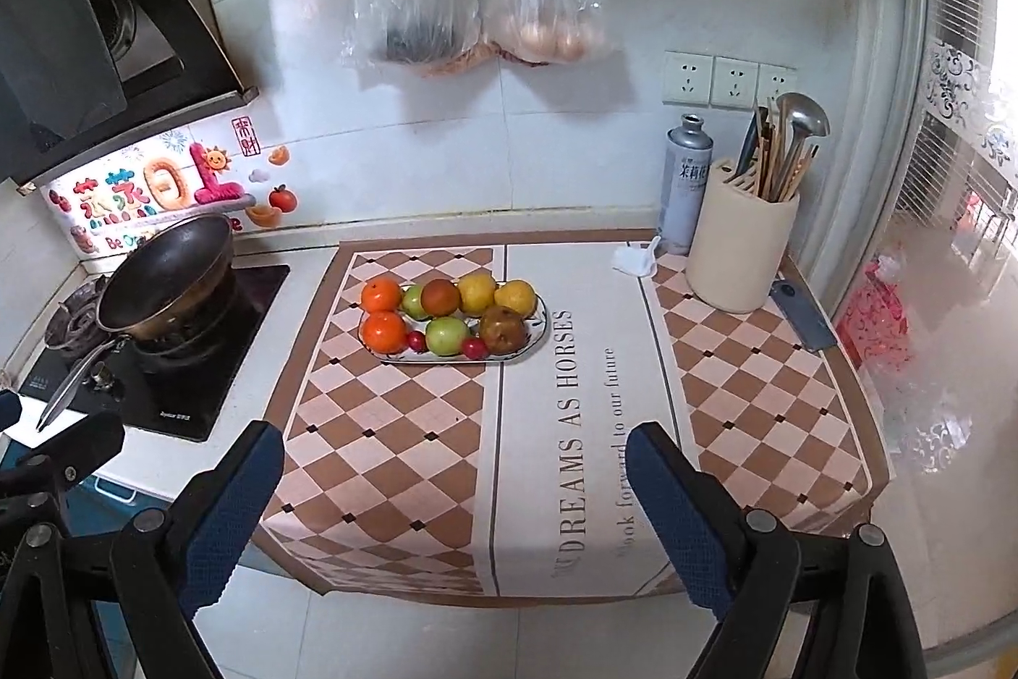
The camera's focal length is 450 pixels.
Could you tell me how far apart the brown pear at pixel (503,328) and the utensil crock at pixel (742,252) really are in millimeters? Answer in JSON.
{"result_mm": 366}

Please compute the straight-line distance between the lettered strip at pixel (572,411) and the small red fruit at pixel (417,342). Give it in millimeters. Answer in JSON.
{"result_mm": 235}

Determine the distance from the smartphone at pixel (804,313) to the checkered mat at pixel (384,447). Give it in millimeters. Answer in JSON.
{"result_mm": 687}

